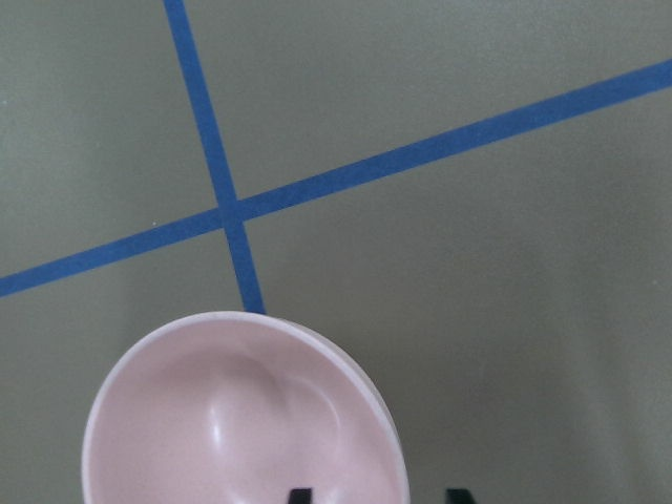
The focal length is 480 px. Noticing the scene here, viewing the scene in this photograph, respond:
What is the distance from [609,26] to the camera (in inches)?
7.27

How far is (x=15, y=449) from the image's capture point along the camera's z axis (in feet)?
0.83

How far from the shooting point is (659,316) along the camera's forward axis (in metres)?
0.18

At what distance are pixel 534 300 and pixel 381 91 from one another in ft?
0.35

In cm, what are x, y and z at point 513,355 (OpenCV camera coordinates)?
(7.1, 4.2, 19.4)

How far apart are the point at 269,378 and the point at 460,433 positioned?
82mm

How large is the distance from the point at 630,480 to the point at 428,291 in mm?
104

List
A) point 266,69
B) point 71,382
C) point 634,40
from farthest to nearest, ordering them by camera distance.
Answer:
point 71,382 → point 266,69 → point 634,40

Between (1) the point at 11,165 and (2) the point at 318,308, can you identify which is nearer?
(2) the point at 318,308

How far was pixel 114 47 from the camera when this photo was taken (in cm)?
23.8

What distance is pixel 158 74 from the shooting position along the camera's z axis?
0.23 meters

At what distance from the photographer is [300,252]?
215 millimetres

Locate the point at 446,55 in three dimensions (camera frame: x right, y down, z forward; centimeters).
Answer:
(4.6, -8.1, 20.0)

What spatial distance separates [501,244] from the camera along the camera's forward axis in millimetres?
195

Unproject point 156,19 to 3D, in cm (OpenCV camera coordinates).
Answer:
(-8.6, -11.1, 23.2)

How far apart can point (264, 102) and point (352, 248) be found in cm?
7.8

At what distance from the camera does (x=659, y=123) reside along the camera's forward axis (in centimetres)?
18.1

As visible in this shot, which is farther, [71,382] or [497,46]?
[71,382]

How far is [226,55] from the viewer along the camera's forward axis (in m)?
0.22

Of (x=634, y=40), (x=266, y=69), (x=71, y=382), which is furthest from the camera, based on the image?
(x=71, y=382)

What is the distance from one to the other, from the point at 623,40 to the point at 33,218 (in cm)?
28.2

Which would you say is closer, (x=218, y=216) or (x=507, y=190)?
(x=507, y=190)

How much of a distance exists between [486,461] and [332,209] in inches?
4.81
